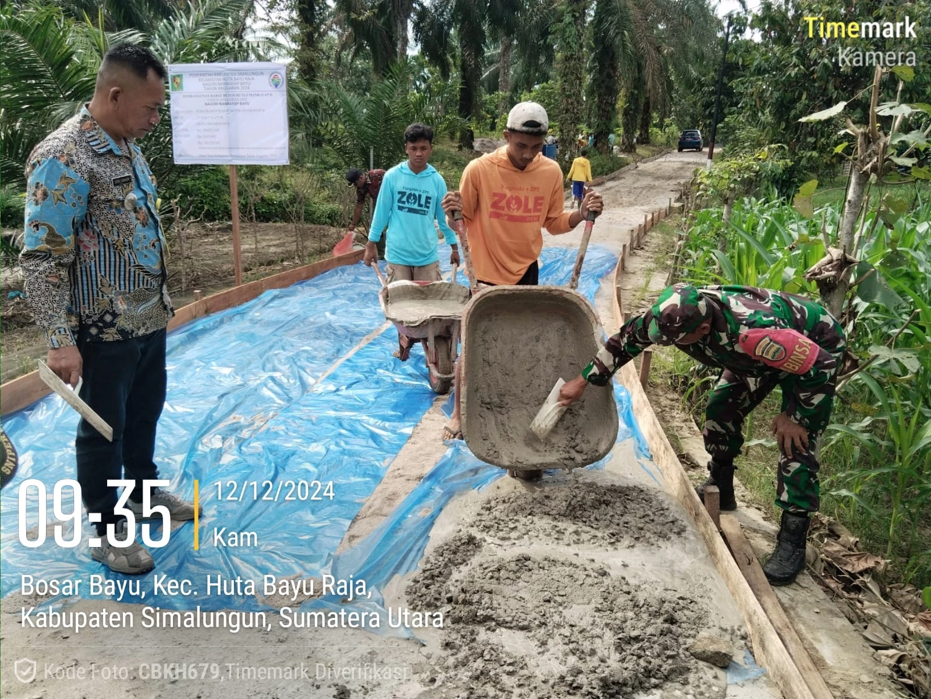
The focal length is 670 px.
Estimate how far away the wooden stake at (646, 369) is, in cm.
403.5
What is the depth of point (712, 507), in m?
2.496
